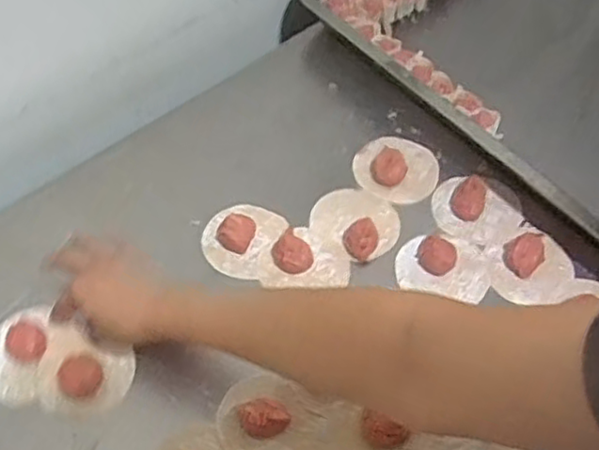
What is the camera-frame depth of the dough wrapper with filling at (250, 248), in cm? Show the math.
Edges: (255, 206), (224, 276)
Real span across the line of sight ≈ 7.3 cm
Span in pixels = sqrt((255 - 224)^2 + (276 - 206)^2) = 77 px
Focal length ≈ 680 px
Distance from the camera = focal length * real span / span in pixels = 680 * 7.3 / 77 = 64.5 cm
